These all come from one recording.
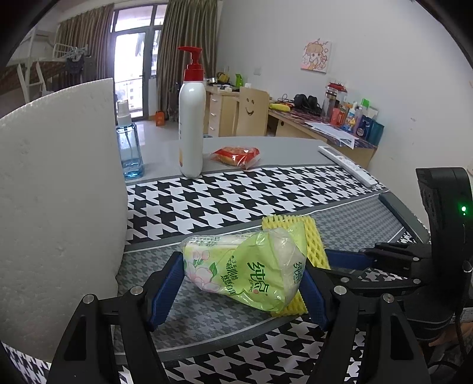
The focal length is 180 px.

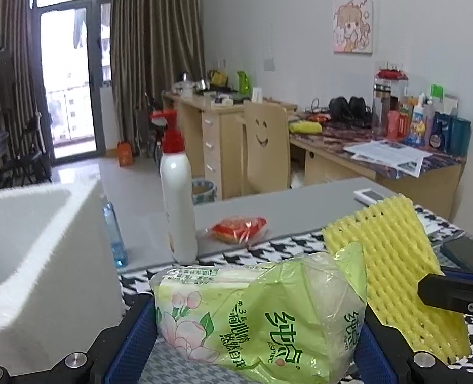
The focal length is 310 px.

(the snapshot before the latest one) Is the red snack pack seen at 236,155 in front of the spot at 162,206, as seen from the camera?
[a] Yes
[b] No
b
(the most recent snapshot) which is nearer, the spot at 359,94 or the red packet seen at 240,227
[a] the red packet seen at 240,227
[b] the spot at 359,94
a
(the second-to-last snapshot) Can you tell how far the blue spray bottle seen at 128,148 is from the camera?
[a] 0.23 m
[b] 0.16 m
a
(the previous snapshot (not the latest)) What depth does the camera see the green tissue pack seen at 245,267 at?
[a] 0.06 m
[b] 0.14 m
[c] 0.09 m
c
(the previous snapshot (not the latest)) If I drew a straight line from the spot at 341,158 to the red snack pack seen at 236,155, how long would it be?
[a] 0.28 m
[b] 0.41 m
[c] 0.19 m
a
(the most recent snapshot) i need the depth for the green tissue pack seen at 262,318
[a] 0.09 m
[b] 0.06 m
a
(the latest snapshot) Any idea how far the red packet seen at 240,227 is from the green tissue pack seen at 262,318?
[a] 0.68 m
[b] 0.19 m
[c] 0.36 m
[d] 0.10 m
c
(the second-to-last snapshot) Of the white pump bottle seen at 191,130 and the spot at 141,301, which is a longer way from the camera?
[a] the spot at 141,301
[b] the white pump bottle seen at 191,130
b
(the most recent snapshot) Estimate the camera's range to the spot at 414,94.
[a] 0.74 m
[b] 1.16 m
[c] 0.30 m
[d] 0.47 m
b
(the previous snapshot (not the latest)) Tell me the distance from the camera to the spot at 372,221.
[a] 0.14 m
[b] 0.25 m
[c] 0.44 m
b
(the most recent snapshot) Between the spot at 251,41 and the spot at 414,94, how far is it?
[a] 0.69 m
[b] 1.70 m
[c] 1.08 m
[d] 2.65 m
b
